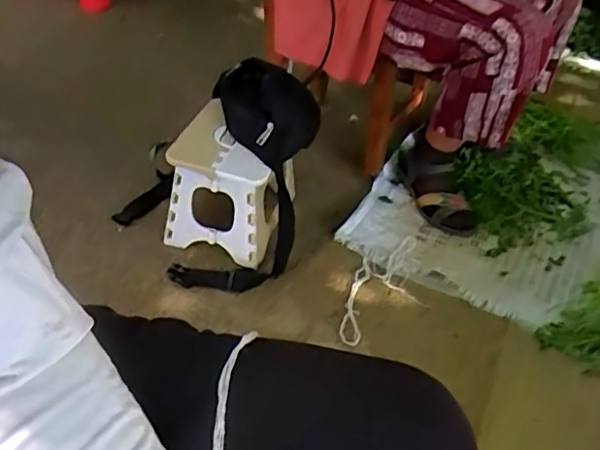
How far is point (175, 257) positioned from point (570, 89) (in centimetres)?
119.6

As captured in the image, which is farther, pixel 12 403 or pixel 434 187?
pixel 434 187

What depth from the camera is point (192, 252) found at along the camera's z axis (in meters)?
1.08

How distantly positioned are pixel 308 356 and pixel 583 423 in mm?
642

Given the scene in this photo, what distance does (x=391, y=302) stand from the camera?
40.71 inches

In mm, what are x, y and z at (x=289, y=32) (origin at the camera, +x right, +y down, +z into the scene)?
(-19, -365, 1113)

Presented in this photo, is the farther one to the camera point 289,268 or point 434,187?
point 434,187

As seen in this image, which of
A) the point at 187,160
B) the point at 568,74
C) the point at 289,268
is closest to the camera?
the point at 187,160

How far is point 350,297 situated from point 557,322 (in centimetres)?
35.8

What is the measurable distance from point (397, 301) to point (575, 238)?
17.52 inches

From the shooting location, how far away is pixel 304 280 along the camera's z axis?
3.477 feet

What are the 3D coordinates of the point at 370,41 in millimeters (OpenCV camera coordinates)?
(127, -331, 1058)

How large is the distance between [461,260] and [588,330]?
0.25 metres

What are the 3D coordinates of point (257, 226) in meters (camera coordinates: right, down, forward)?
(-0.074, 0.003, 1.025)

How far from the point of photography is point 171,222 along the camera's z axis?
41.57 inches

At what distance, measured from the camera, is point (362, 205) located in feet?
4.00

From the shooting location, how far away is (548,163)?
1.38 meters

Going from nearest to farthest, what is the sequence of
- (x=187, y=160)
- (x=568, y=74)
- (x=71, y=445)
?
(x=71, y=445) < (x=187, y=160) < (x=568, y=74)

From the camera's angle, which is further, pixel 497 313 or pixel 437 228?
pixel 437 228

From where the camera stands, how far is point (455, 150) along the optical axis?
1.16m

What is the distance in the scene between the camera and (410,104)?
4.617 feet

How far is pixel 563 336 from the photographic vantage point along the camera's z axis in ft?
3.26

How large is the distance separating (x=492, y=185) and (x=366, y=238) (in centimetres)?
33.3
